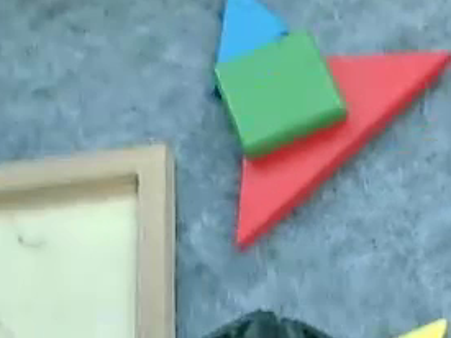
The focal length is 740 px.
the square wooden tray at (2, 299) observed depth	0.25 meters.
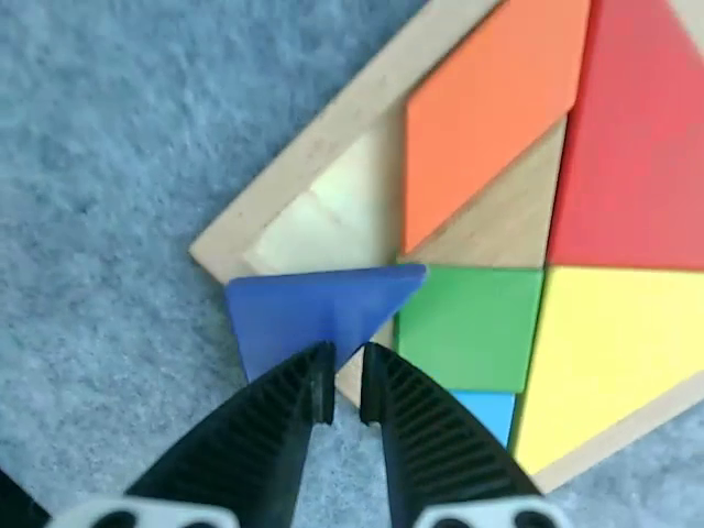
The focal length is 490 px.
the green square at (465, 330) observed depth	0.12 meters.
